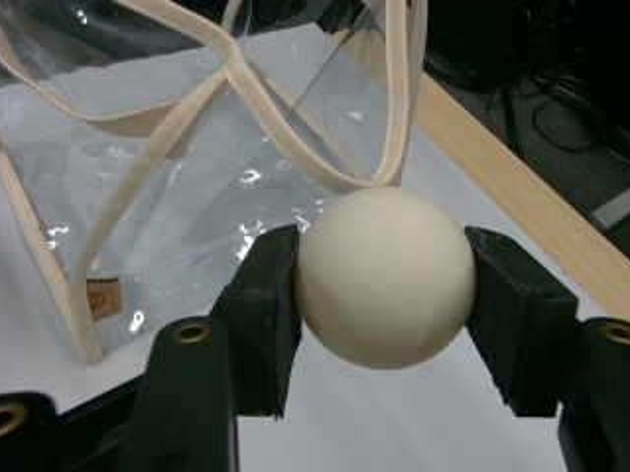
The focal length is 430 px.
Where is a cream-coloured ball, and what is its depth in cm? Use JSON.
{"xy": [384, 278], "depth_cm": 7.8}
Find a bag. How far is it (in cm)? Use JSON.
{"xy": [182, 130], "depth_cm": 18.3}
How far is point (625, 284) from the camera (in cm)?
40.0
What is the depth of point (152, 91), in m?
0.401
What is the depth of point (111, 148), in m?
0.358
